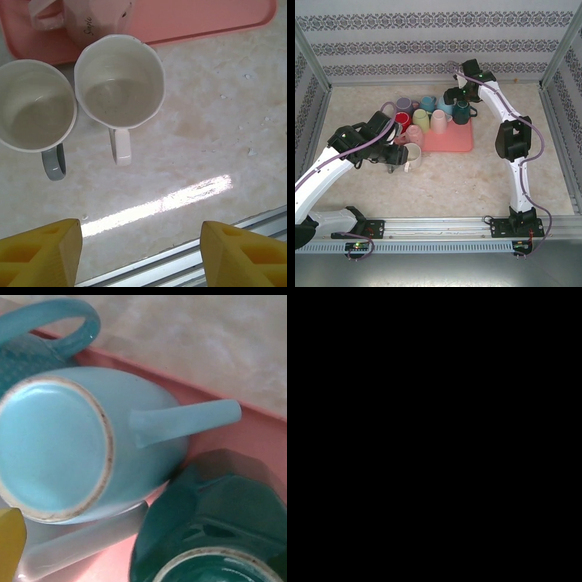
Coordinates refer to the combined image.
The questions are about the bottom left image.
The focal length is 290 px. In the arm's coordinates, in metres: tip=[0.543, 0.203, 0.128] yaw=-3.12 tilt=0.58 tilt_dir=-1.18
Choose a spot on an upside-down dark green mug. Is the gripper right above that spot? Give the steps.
Upside-down dark green mug: at (222, 527)
Where the gripper would land: (173, 511)
Gap right in the image ≈ 0.018 m
Gap up in the image ≈ -0.002 m
Image right, in the arm's axes = (cos(yaw), sin(yaw)) = (cos(-3.12), sin(-3.12)) = (-1.000, -0.022)
Image up, in the arm's axes = (-sin(yaw), cos(yaw)) = (0.022, -1.000)
Move = gap right × image right + gap up × image up = 0.018 × (-1.000, -0.022) + (-0.002) × (0.022, -1.000) = (-0.018, 0.002) m
Target = tip + move = (0.543, 0.203) + (-0.018, 0.002) = (0.525, 0.205) m
Distance to move = √((-0.018)² + 0.002²) = 0.018 m
Lined up (within 0.02 m)? 0.018 < 0.02, so yes
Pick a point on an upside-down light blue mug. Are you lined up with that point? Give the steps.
Upside-down light blue mug: at (54, 447)
Where the gripper would land: (173, 511)
Gap right in the image ≈ -0.043 m
Gap up in the image ≈ 0.024 m
Image right, in the arm's axes = (cos(yaw), sin(yaw)) = (cos(-3.12), sin(-3.12)) = (-1.000, -0.022)
Image up, in the arm's axes = (-sin(yaw), cos(yaw)) = (0.022, -1.000)
Move = gap right × image right + gap up × image up = -0.043 × (-1.000, -0.022) + 0.024 × (0.022, -1.000) = (0.044, -0.023) m
Target = tip + move = (0.543, 0.203) + (0.044, -0.023) = (0.587, 0.180) m
Distance to move = √(0.044² + (-0.023)²) = 0.050 m
Lined up (within 0.02 m)? 0.050 ≥ 0.02, so no
